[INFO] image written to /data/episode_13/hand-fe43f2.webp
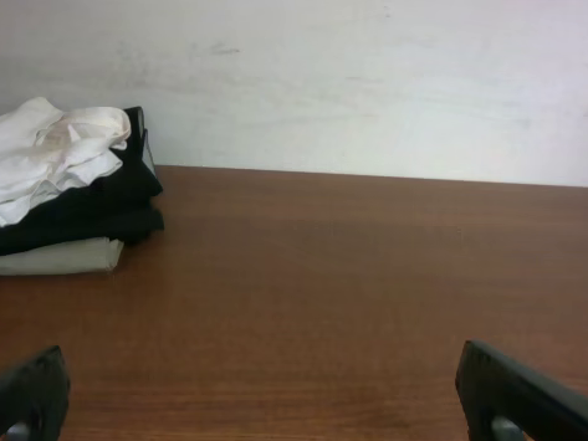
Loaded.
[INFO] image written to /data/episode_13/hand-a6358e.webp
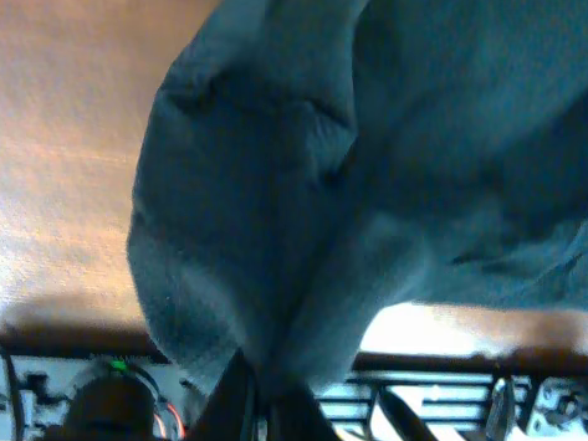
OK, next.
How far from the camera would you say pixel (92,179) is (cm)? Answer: 29.0 cm
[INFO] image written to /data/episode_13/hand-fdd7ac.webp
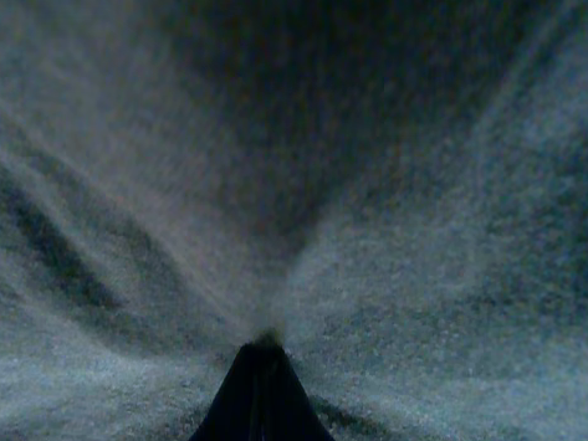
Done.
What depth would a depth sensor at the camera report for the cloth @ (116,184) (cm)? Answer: 7.5 cm
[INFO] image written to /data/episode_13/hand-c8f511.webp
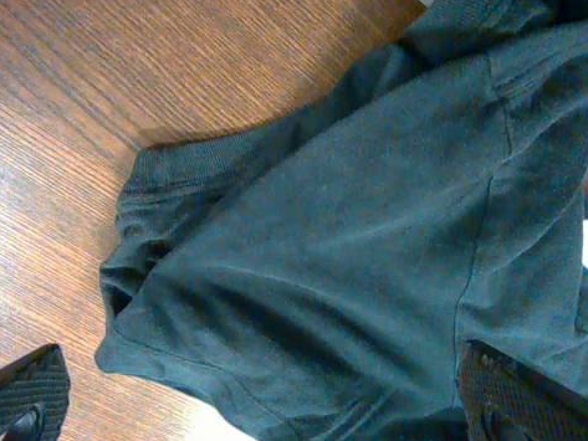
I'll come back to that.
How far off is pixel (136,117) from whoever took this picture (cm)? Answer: 18.8 cm
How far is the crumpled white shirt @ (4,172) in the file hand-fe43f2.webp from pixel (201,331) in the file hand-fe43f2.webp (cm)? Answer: 27.7 cm
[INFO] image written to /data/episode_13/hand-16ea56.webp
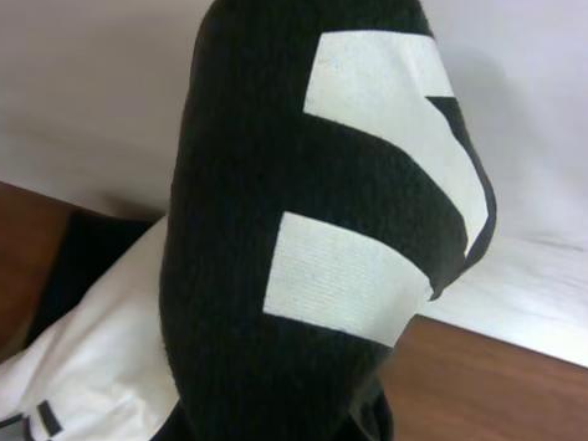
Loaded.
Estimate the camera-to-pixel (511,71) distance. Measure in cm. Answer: 18.7 cm
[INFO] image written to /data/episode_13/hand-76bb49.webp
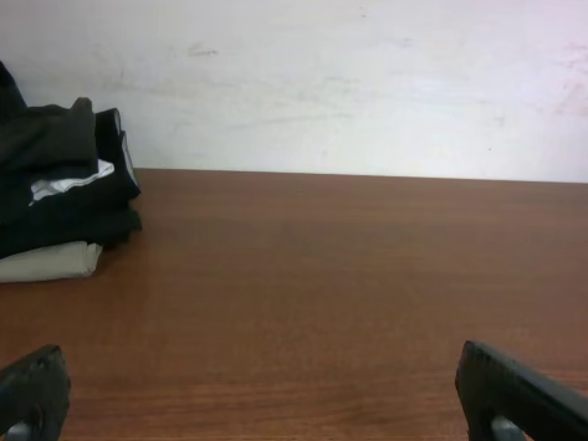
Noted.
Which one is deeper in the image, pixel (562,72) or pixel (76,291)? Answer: pixel (562,72)
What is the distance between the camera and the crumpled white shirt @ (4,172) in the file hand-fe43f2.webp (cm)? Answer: 39.9 cm
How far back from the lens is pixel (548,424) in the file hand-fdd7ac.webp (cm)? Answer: 10.6 cm
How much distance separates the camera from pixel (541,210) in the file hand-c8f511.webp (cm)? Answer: 21.8 cm
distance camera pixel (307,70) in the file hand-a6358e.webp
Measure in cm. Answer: 26.1 cm
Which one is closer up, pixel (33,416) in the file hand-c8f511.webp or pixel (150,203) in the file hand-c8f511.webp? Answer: pixel (33,416) in the file hand-c8f511.webp
